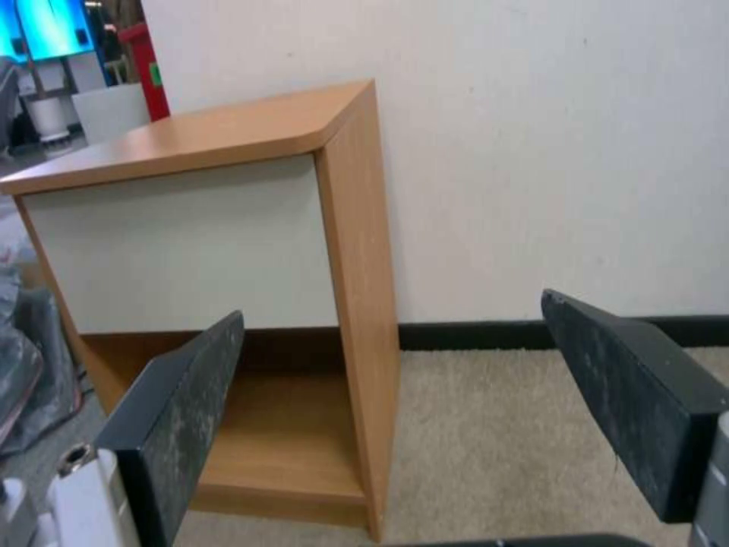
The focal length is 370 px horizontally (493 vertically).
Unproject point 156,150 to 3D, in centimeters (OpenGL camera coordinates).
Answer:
(-22.5, 10.1, -39.7)

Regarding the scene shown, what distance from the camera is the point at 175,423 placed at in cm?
8.4

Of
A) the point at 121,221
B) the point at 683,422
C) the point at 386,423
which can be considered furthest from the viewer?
the point at 386,423

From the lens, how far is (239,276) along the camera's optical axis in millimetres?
417

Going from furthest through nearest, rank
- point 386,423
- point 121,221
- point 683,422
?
point 386,423
point 121,221
point 683,422

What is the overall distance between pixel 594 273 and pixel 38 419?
1163mm

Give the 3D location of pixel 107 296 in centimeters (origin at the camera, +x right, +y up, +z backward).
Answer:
(-32.3, -1.9, -46.2)

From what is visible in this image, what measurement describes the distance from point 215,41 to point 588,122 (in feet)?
2.167

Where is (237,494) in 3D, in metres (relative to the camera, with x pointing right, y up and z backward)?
(-0.197, -0.251, -0.569)

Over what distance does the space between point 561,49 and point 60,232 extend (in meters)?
0.730

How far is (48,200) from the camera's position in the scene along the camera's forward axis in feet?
1.385

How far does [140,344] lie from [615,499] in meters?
0.756

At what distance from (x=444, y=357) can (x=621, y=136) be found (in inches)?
17.50

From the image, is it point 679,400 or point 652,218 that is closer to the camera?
point 679,400

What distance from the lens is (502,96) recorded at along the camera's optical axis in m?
0.628

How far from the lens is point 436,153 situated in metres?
0.679

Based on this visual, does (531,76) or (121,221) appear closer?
(121,221)

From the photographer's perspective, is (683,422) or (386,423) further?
(386,423)

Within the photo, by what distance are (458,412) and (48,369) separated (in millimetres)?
886

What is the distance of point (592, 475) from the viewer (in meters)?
0.584

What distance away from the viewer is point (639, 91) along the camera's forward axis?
1.947 ft

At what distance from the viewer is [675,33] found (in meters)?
0.559

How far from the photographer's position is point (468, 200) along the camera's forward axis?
2.300ft
